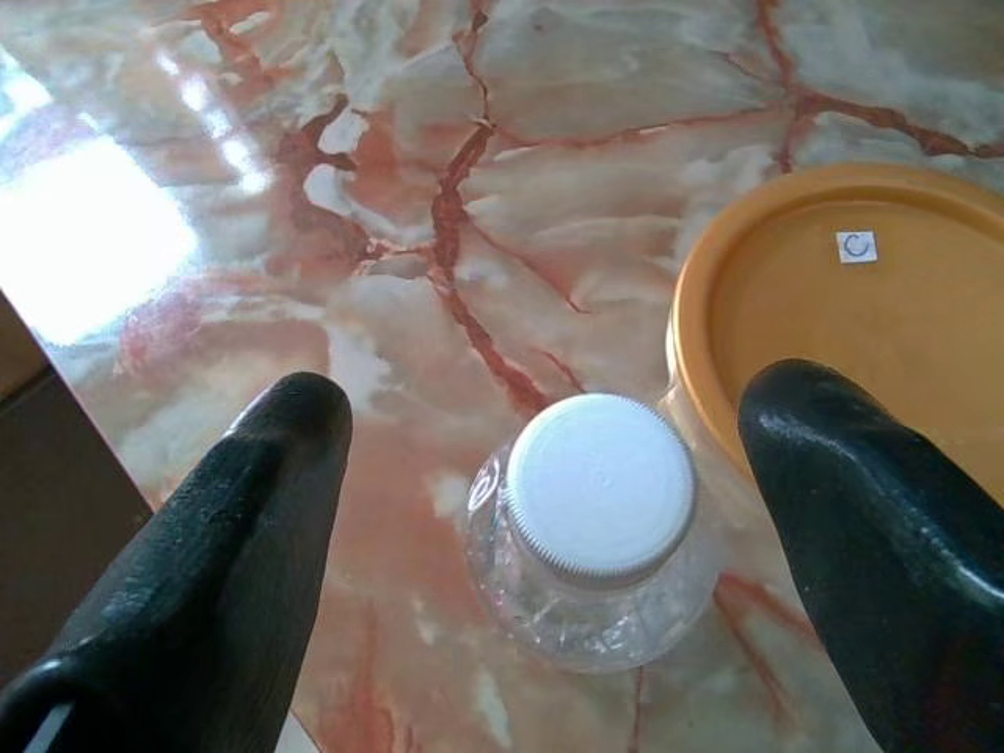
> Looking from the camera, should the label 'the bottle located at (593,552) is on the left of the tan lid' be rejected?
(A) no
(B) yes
(A) no
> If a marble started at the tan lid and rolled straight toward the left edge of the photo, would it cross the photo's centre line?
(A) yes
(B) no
(A) yes
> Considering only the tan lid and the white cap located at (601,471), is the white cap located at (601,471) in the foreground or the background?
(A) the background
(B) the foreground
(B) the foreground
